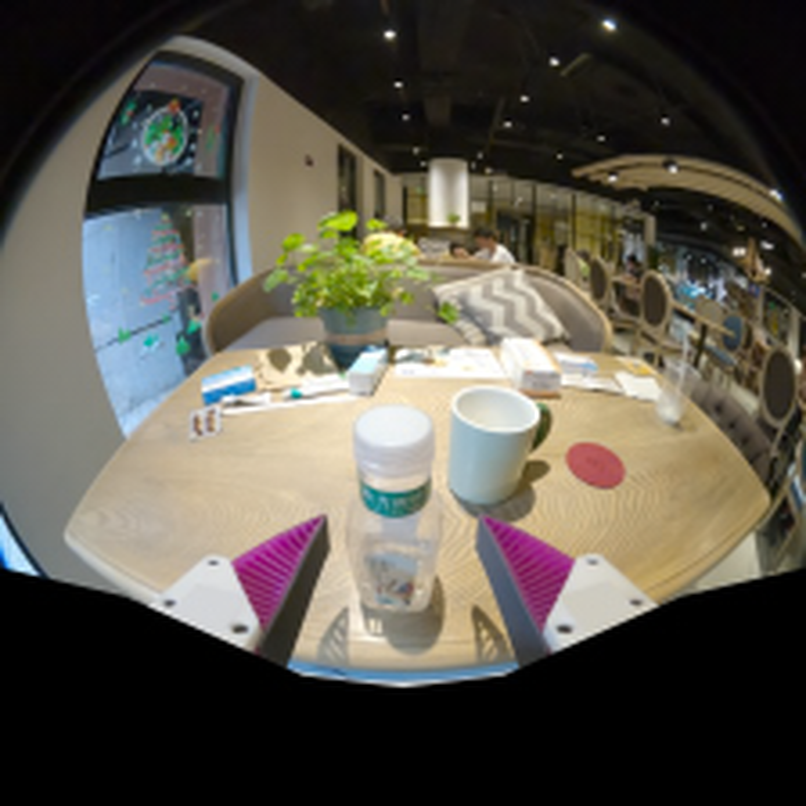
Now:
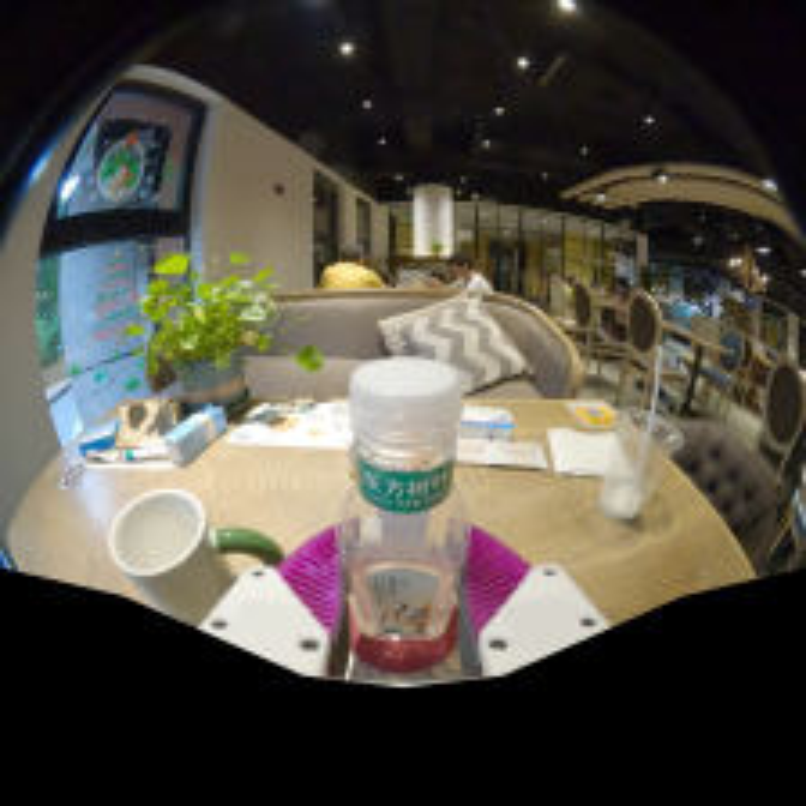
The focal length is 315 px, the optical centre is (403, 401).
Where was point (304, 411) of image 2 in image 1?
[443, 354]
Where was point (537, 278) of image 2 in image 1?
[546, 250]
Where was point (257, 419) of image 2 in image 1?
[408, 359]
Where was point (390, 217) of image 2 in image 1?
[403, 188]
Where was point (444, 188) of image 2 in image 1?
[461, 163]
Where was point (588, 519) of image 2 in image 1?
[653, 420]
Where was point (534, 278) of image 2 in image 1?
[543, 250]
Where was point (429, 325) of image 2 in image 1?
[484, 292]
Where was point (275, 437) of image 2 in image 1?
[437, 371]
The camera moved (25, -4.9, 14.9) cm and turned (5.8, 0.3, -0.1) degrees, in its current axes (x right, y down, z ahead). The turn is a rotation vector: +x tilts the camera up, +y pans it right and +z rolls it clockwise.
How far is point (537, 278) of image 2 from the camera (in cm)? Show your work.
Same point in image 1: (546, 250)
Lens distortion: too large to triangulate
Depth ≈ 541.7 cm
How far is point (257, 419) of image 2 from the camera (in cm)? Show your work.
Same point in image 1: (408, 359)
Lens distortion: too large to triangulate
Depth ≈ 48.9 cm
